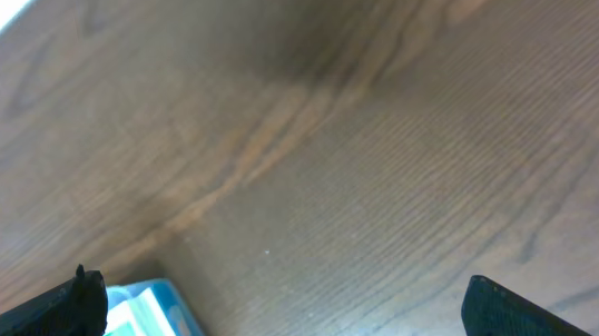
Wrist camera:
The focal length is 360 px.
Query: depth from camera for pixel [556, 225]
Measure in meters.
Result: 0.271 meters
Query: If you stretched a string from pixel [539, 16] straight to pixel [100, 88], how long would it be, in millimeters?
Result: 412 millimeters
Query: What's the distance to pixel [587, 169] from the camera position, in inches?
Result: 10.6 inches
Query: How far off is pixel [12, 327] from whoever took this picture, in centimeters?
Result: 6.5 centimeters
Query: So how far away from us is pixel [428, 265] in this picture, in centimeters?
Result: 28.8 centimeters
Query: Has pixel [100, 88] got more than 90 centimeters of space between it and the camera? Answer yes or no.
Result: No
